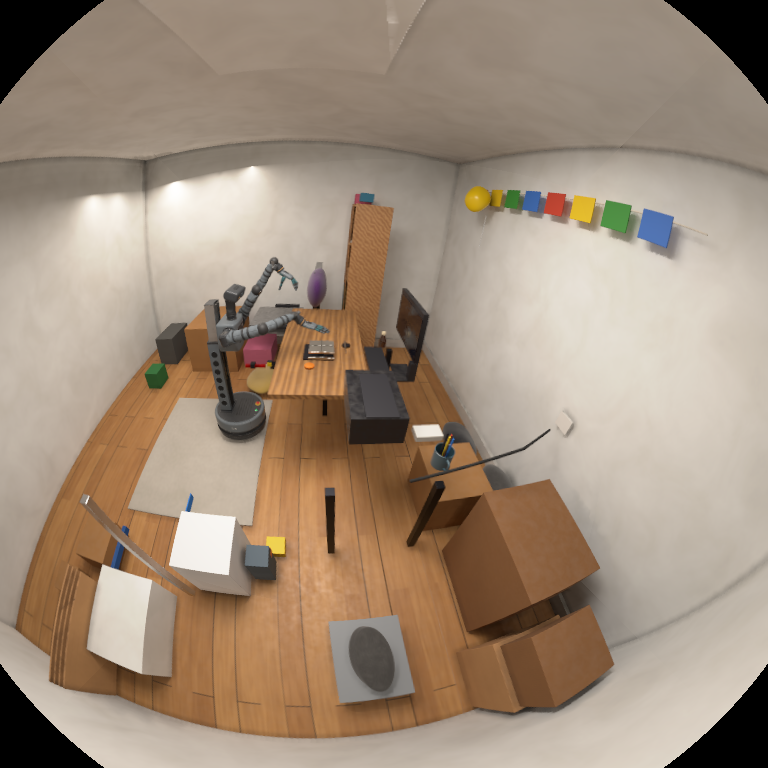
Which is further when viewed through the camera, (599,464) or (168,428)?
(168,428)

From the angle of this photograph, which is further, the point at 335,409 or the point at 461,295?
the point at 461,295

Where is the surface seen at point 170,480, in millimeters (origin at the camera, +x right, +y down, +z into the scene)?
(-1642, 742, 1688)

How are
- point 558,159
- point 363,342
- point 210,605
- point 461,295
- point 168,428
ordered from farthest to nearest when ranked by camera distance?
point 363,342, point 461,295, point 168,428, point 558,159, point 210,605

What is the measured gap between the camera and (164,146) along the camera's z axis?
1568 millimetres

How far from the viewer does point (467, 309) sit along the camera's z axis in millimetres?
2801

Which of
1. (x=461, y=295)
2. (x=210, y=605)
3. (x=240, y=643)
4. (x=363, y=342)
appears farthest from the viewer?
(x=363, y=342)

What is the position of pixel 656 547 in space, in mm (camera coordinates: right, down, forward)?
(1290, 774, 748)

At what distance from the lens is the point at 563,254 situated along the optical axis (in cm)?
146.3

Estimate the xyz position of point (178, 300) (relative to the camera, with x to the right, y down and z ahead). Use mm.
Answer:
(-2732, -1110, 3014)

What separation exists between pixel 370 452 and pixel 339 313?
1386 mm

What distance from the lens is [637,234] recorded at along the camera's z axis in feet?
2.946

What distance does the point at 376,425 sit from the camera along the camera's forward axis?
1.331 metres

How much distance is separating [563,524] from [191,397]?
3.263 m

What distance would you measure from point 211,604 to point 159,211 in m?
4.001

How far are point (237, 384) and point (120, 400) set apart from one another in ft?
4.857

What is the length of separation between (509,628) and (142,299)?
191.88 inches

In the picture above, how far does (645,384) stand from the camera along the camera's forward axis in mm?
968

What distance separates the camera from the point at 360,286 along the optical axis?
2.811 metres

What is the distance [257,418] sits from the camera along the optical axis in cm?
215.5

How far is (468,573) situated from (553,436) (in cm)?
100.4

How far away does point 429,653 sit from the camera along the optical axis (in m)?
1.076

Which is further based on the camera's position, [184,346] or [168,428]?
[184,346]
